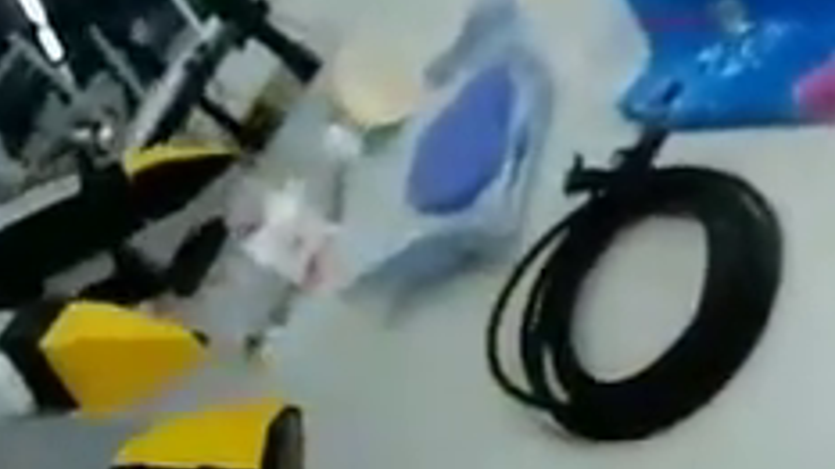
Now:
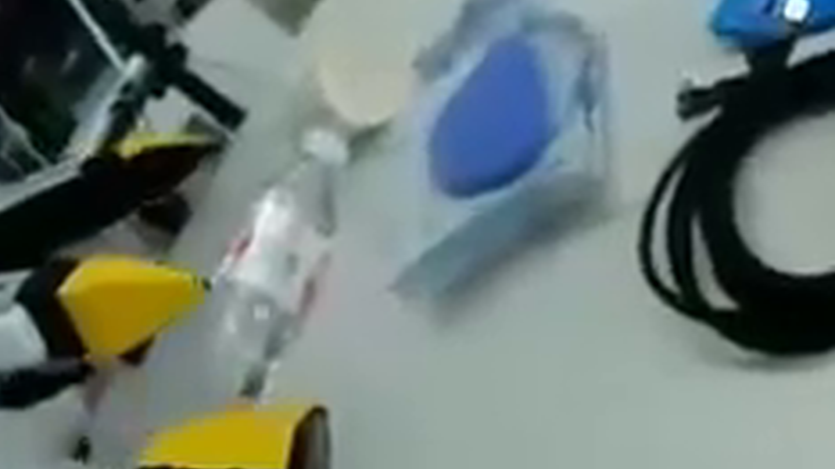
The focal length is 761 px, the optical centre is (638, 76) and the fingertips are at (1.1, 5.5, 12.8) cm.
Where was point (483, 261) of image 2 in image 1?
[424, 278]
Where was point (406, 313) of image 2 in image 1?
[362, 315]
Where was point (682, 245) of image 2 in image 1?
[534, 329]
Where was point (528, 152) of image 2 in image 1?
[476, 184]
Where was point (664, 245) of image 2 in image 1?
[517, 329]
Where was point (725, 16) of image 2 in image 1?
[633, 97]
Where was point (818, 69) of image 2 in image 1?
[671, 178]
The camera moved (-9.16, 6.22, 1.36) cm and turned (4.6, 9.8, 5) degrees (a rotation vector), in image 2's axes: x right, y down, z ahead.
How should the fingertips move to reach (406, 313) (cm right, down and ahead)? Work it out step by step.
Same point in image 1: (362, 315)
Lens distortion: noticeable, but triangulation still works here
Corrected for the turn = (362, 315) rotated by (-4.6, -9.8, -5) degrees = (220, 439)
Parallax in x = 220 - 406 = -186 px
Pixels from centre = 220 - 638 = -418 px
Depth = (focal length * move right - pixels from centre * move ahead) / parallax = (761 * (-9.16) - (-418) * 1.36) / (-186) = (-6970.76 - (-568.48)) / (-186) = -6402.28 / (-186) = 34.4 cm
Right of the camera: about -11.2 cm
Down from the camera: about 11.5 cm
From the fingertips = (right, down, depth) - fingertips = (-11.2, 11.5, 34.4) - (1.1, 5.5, 12.8) = (-12.3, 6.0, 21.6) cm
Is that point where the fingertips would close? no
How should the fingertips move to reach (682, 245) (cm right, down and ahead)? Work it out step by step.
Same point in image 1: (534, 329)
Lens distortion: small
Corrected for the turn = (534, 329) rotated by (-4.6, -9.8, -5) degrees = (419, 425)
Parallax in x = 419 - 682 = -263 px
Pixels from centre = 419 - 638 = -219 px
Depth = (focal length * move right - pixels from centre * move ahead) / parallax = (761 * (-9.16) - (-219) * 1.36) / (-263) = (-6970.76 - (-297.84)) / (-263) = -6672.92 / (-263) = 25.4 cm
Right of the camera = (x - centre x) * depth / focal length = (682 - 638) * 25.4 / 761 = 1.5 cm
Down from the camera = (y - centre y) * depth / focal length = (245 - 76) * 25.4 / 761 = 5.6 cm
From the fingertips = (right, down, depth) - fingertips = (1.5, 5.6, 25.4) - (1.1, 5.5, 12.8) = (0.4, 0.1, 12.6) cm
Is that point where the fingertips would close? no
